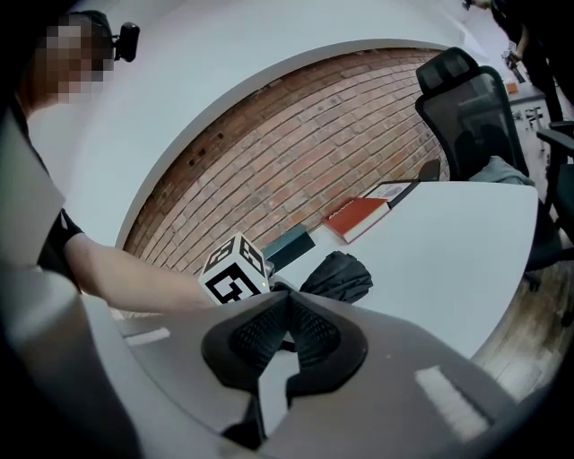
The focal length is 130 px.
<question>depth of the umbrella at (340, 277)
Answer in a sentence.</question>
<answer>It's roughly 20.0 cm from the lens.</answer>
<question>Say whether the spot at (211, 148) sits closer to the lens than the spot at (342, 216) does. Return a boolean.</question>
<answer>False</answer>
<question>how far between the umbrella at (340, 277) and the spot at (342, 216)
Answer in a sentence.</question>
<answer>They're about 30.4 cm apart.</answer>
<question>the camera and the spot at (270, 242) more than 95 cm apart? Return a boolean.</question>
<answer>False</answer>
